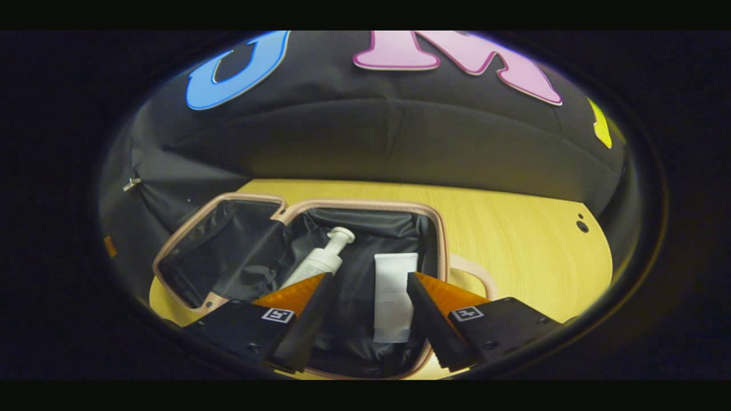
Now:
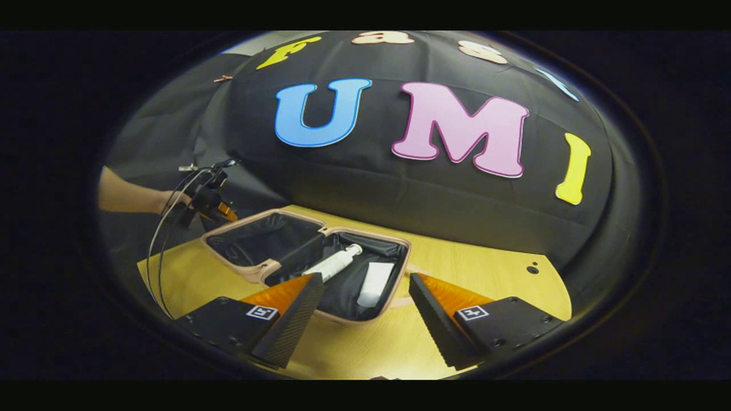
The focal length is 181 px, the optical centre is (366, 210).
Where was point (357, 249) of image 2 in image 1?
[345, 235]
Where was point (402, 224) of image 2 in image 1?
[406, 174]
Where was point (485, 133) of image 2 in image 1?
out of view
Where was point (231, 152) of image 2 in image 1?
[164, 147]
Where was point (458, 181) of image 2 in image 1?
[485, 99]
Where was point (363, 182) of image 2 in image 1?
[324, 121]
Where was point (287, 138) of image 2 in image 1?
[200, 104]
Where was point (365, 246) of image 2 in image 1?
[357, 227]
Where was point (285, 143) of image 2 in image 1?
[200, 110]
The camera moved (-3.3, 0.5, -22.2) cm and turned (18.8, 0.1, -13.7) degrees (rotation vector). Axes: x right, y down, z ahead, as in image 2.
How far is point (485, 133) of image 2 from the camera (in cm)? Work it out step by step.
Same point in image 1: out of view, so can't triangulate
Depth ~ 37.3 cm
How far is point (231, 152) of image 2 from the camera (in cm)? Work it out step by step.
Same point in image 1: (164, 147)
Lens distortion: too large to triangulate
Depth ~ 57.5 cm
